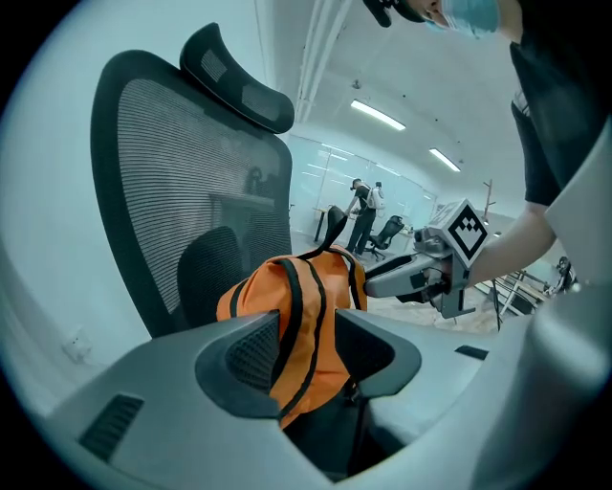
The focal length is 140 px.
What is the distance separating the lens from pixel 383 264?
0.757 feet

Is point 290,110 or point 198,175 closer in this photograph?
point 198,175

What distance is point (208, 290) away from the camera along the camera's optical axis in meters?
0.234

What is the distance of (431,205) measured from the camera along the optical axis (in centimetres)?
423.7

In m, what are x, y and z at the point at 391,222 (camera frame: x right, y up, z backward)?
(1.762, 0.416, -2.773)

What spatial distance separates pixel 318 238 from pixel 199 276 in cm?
340.1

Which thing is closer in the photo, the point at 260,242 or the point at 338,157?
the point at 260,242

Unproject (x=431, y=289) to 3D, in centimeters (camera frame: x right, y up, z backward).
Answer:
(19.1, -7.3, -17.7)

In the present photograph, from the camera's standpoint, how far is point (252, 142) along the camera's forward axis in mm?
316

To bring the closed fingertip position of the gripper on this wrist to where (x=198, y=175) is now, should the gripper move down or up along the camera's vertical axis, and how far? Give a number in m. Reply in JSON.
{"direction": "up", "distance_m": 0.170}

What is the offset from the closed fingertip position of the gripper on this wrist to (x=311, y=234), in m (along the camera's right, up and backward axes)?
(0.095, 0.251, -3.715)

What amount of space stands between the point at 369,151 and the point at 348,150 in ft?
2.107

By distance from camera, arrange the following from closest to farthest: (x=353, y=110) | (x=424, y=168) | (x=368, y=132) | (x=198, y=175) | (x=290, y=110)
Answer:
(x=198, y=175)
(x=290, y=110)
(x=353, y=110)
(x=368, y=132)
(x=424, y=168)

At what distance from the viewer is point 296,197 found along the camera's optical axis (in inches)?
138.57

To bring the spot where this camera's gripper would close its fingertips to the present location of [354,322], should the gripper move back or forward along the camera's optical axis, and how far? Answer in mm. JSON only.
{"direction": "back", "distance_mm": 38}

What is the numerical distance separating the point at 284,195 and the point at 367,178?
157.65 inches

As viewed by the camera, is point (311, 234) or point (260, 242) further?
point (311, 234)

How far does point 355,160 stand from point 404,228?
217.8cm

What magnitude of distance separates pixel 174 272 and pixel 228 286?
11.7 centimetres

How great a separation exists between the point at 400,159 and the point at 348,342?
16.965ft

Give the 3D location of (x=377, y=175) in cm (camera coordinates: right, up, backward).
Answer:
(199.5, 191.0, -369.6)

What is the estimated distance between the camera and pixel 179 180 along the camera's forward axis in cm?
17.3

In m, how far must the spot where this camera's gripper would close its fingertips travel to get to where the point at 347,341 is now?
0.038

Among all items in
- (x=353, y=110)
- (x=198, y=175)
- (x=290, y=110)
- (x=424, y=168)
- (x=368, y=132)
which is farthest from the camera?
(x=424, y=168)

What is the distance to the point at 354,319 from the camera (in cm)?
7.6

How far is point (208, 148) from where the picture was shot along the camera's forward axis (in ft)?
0.692

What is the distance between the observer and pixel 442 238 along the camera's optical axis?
0.160 metres
